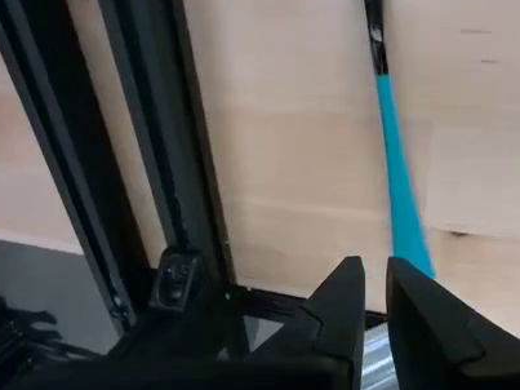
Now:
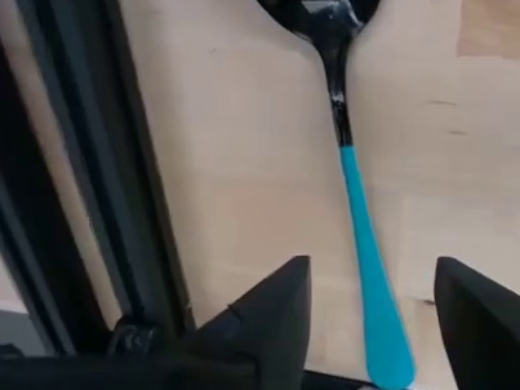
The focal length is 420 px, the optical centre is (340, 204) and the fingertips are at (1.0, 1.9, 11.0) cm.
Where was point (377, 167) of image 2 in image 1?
[410, 97]
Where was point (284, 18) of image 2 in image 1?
out of view
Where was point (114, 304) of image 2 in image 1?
[158, 241]
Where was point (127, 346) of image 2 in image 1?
[171, 276]
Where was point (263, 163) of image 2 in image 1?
[302, 98]
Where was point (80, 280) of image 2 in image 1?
[128, 221]
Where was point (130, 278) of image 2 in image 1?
[178, 215]
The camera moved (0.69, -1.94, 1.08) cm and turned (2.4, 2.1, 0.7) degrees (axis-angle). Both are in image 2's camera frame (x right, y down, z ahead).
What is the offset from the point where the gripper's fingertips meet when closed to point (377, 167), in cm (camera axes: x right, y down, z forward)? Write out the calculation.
Same point in image 1: (410, 97)
Lens distortion: small
Corrected for the turn = (410, 97) rotated by (-2.4, -2.1, -0.7) degrees = (392, 115)
Disparity in y = 115 - 167 = -52 px
Pixels from centre = 115 - 204 = -89 px
Depth = (focal length * move down - pixels from centre * move ahead) / disparity = (420 * (-1.94) - (-89) * 1.08) / (-52) = (-814.8 - (-96.12)) / (-52) = -718.68 / (-52) = 13.8 cm
Right of the camera = (x - centre x) * depth / focal length = (377 - 340) * 13.8 / 420 = 1.2 cm
Down from the camera = (y - centre y) * depth / focal length = (167 - 204) * 13.8 / 420 = -1.2 cm
Offset = (right, down, depth) - fingertips = (1.2, -1.2, 13.8) - (1.0, 1.9, 11.0) = (0.2, -3.1, 2.8) cm
Between the fingers? no
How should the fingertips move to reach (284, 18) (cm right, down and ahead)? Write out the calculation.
Same point in image 1: out of view, so can't triangulate
Depth: about 11.9 cm
Right of the camera = (x - centre x) * depth / focal length = (284 - 340) * 11.9 / 420 = -1.6 cm
Down from the camera = (y - centre y) * depth / focal length = (18 - 204) * 11.9 / 420 = -5.3 cm
Offset = (right, down, depth) - fingertips = (-1.6, -5.3, 11.9) - (1.0, 1.9, 11.0) = (-2.6, -7.2, 0.9) cm
Between the fingers? no
